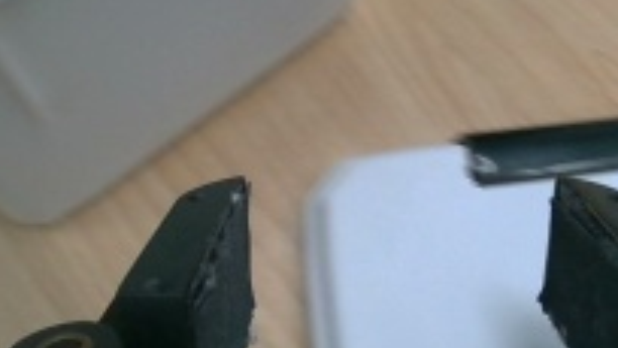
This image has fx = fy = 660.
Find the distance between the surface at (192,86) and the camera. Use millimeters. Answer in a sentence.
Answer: The z-distance from the camera to the surface at (192,86) is 226 millimeters.
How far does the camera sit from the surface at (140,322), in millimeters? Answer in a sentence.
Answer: Measured from the camera, the surface at (140,322) is 73 millimeters away.
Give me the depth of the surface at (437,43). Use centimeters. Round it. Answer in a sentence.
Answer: The surface at (437,43) lies at roughly 27 centimeters from the camera.
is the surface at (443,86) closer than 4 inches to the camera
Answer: no
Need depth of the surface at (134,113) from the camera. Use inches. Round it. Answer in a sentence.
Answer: The range from the camera to the surface at (134,113) is 8 inches.
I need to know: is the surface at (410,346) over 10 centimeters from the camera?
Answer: yes
